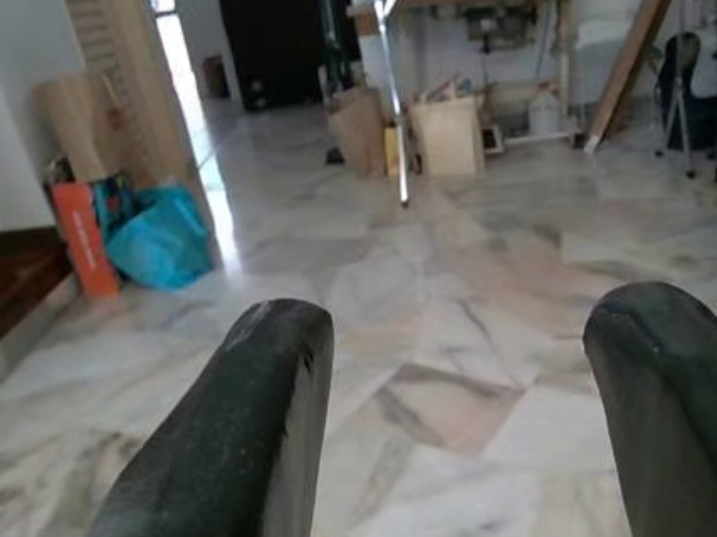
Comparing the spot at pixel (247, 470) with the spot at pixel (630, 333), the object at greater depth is the spot at pixel (630, 333).
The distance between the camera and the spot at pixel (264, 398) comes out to 7.2 cm.
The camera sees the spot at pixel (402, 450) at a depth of 127.1 cm.
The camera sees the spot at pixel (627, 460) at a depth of 8.8 cm.
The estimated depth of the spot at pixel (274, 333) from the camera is 8.6 cm.
